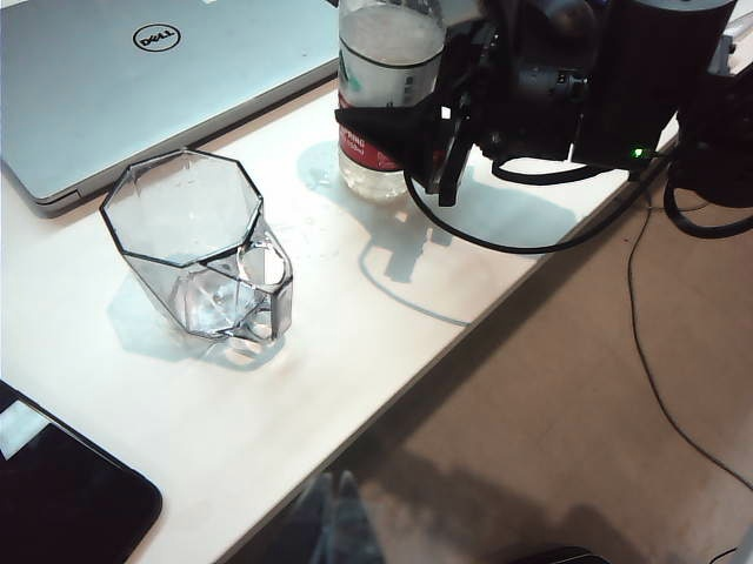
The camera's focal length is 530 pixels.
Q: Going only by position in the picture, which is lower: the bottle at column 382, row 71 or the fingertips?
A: The fingertips
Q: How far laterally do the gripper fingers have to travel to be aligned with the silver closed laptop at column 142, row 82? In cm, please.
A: 19.6 centimeters to the left
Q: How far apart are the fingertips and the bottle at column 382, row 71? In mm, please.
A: Approximately 296 millimeters
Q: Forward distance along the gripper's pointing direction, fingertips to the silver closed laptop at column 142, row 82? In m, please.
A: Approximately 0.403 meters
